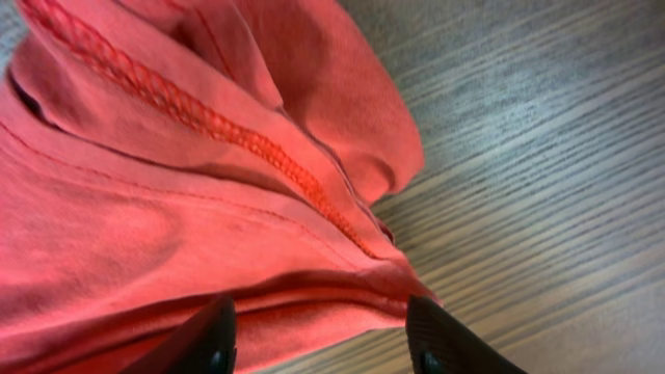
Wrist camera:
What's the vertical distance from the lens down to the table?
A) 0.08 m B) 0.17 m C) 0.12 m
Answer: C
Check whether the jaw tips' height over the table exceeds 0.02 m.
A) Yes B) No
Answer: A
